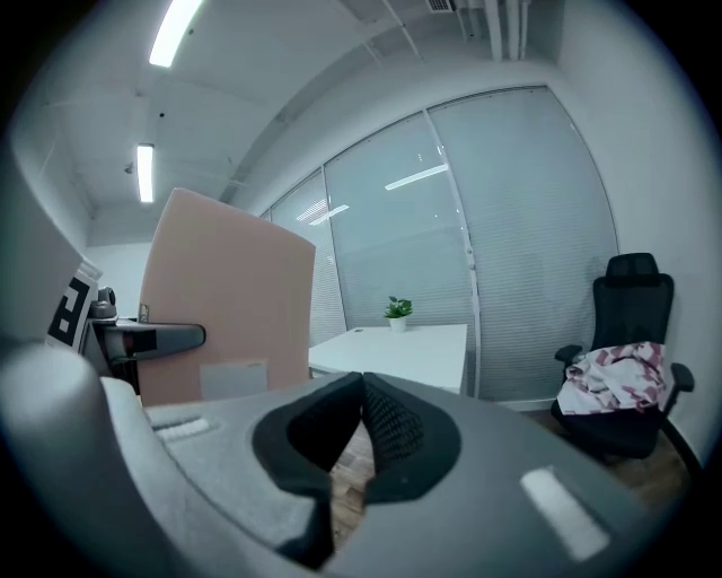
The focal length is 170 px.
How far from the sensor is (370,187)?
129.6cm

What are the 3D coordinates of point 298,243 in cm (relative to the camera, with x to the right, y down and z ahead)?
(-11.1, -7.7, 27.8)

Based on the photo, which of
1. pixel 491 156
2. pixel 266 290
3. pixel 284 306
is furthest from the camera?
pixel 491 156

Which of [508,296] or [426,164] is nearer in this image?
[508,296]

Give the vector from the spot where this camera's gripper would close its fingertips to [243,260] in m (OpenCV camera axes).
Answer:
(-0.150, -0.090, 0.088)

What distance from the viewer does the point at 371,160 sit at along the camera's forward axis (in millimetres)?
1262

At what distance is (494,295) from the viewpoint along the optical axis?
3.009 ft

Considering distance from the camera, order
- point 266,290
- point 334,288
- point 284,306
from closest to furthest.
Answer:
point 266,290 → point 284,306 → point 334,288

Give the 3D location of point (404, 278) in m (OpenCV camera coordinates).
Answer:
(0.309, -0.072, 1.231)

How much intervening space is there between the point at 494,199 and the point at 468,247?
368mm

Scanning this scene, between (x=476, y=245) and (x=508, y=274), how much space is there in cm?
27.2

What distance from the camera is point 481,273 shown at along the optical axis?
95.0 cm

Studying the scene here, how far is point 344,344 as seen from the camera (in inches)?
36.49

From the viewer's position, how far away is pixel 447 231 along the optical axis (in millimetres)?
1030

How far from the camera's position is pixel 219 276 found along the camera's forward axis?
170 millimetres

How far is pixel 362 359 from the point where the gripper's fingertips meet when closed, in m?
0.645

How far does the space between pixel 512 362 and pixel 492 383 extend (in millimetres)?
209

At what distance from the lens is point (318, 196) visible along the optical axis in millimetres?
1627

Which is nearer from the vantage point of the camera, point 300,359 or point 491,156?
point 300,359

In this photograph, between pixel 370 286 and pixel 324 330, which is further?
pixel 324 330

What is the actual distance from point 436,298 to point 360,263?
2.201ft

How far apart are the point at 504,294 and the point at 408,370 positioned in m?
0.842

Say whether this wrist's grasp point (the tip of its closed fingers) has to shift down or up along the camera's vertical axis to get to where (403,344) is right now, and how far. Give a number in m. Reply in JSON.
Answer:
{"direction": "down", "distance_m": 0.221}

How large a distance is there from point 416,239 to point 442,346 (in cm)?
75.9

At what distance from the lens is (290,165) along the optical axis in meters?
1.839

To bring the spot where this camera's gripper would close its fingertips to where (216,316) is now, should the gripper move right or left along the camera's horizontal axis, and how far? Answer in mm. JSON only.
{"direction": "left", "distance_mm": 169}

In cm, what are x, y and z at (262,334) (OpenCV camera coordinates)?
(-14.4, 6.7, 21.9)
